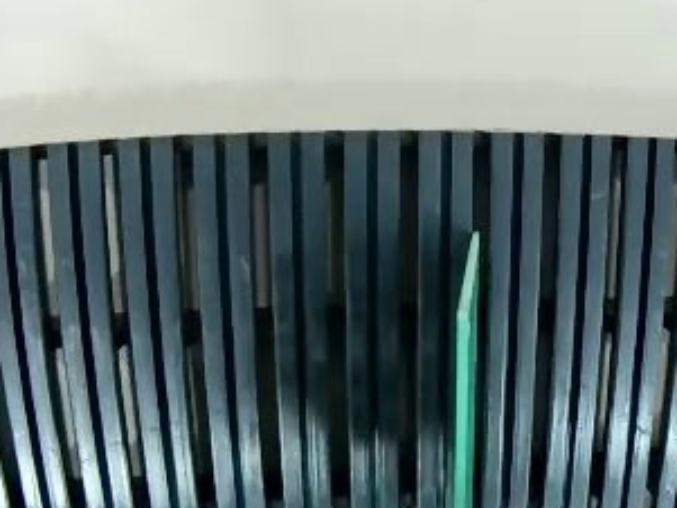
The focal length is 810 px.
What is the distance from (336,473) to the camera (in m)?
0.185

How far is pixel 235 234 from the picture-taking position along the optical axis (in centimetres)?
17.0

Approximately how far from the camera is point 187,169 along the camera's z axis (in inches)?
6.75

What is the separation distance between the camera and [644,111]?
193 millimetres

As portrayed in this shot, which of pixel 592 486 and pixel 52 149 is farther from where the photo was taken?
pixel 592 486

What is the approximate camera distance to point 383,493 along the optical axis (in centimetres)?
18.2

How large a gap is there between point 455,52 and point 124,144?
80 mm

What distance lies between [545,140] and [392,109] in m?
0.039

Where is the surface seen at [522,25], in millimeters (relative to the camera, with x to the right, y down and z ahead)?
(44, -56, 188)

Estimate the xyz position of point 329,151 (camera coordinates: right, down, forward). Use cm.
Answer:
(-0.2, -2.2, 17.2)

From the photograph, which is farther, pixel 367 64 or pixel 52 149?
pixel 367 64

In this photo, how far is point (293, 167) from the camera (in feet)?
0.563

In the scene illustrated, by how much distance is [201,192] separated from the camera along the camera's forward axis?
0.552 ft

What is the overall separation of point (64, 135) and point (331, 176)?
6.8cm

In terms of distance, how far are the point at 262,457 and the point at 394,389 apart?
0.114 ft

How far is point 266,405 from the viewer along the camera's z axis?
0.181 m

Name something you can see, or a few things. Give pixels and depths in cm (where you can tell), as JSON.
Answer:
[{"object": "slotted rack", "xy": [59, 419], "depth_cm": 17.7}, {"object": "upright BCB", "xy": [462, 381]}]
